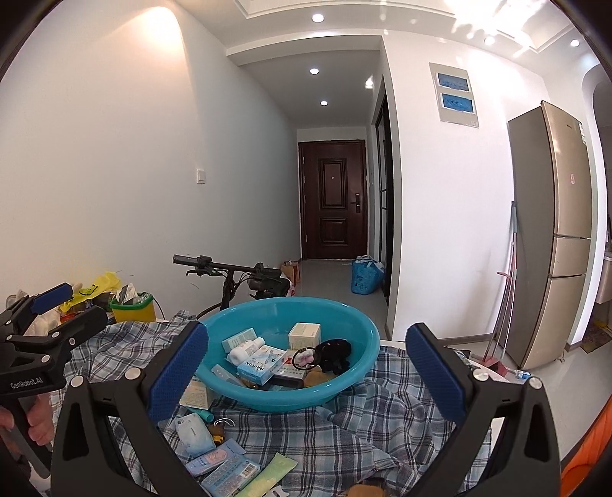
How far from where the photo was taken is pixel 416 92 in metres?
1.18

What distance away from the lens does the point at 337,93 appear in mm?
2420

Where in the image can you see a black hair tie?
(335,354)

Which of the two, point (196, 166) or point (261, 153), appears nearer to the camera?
point (196, 166)

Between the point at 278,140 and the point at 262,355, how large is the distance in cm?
305.0

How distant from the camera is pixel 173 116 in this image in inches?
39.30

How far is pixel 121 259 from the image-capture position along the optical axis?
793mm

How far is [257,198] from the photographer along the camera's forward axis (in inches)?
92.11

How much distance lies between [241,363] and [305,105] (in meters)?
3.38

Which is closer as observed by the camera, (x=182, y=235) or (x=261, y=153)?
(x=182, y=235)

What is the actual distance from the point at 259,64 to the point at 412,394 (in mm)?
2502

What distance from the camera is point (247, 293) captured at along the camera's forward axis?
214.2 centimetres

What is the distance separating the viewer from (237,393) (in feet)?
0.83

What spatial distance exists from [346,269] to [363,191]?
1.43 m

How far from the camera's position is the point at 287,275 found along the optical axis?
3.04 metres

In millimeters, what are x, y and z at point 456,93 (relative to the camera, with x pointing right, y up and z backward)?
(1067, 1148, -1098)

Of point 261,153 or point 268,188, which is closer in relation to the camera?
point 261,153

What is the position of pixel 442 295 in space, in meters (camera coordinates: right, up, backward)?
(0.986, -0.287, -1.469)

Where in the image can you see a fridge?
[555,229]
